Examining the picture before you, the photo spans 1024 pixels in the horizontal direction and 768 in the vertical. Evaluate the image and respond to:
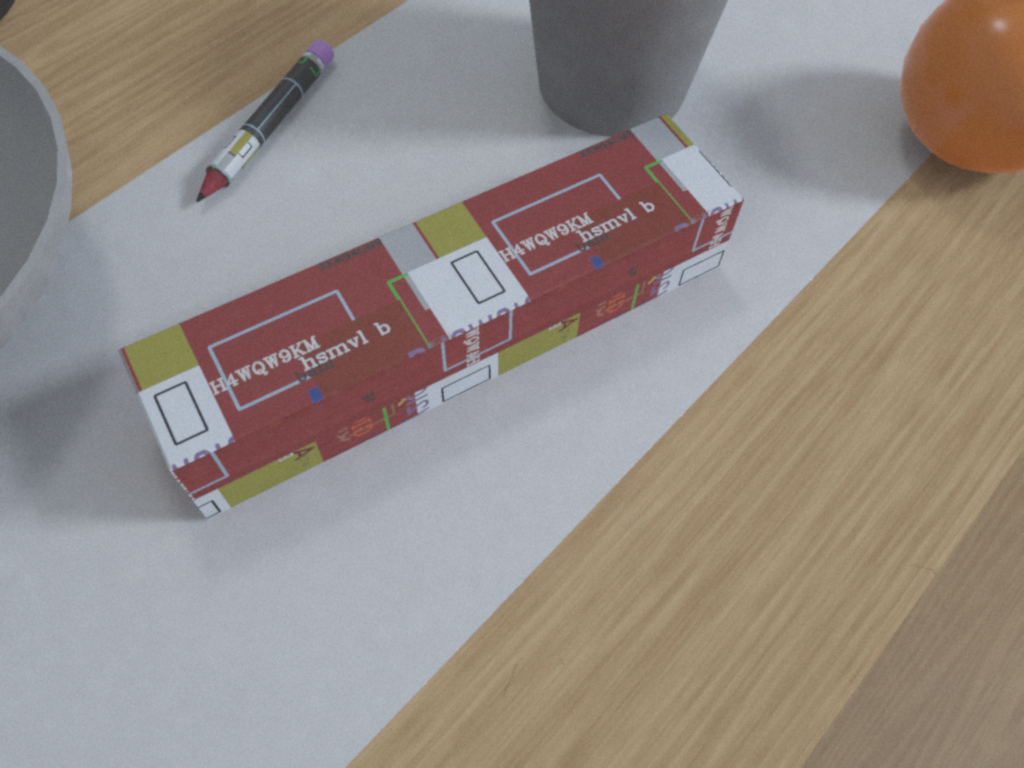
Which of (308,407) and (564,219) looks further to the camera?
(564,219)

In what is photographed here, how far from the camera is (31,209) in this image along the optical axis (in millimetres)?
324

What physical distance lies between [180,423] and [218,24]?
224mm

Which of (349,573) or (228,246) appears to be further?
(228,246)

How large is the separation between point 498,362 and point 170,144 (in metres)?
0.171

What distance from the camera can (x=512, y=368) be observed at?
1.024 ft

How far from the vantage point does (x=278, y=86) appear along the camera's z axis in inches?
14.34

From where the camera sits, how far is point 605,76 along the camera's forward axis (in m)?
0.335

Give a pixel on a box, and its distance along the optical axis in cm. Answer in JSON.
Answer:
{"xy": [427, 312], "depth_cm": 27.7}

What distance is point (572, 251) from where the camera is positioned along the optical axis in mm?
289

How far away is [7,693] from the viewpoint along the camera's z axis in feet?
0.846

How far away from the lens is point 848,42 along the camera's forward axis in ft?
1.306

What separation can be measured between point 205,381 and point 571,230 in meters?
0.124

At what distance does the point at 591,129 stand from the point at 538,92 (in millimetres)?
32

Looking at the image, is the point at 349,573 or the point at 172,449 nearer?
the point at 172,449

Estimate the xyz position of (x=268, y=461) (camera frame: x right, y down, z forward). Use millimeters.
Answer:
(-75, 24, 275)

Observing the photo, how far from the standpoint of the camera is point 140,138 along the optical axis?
0.363m

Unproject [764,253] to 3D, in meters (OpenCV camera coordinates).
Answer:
(0.096, -0.050, 0.340)
